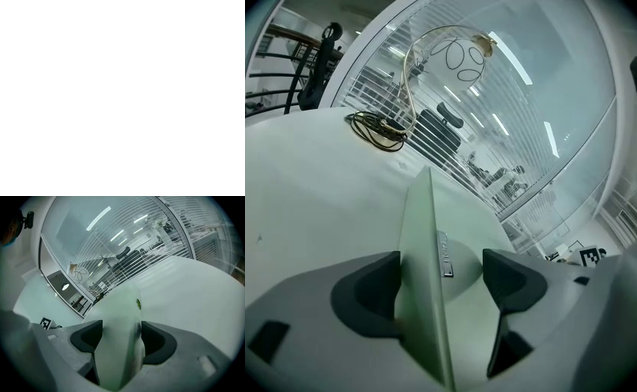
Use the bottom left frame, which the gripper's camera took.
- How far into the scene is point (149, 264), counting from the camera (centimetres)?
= 34.0
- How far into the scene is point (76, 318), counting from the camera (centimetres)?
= 106.8
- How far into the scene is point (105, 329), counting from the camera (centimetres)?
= 9.0
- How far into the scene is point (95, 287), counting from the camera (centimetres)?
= 54.9
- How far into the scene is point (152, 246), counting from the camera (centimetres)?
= 27.9
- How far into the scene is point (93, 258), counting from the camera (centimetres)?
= 39.3
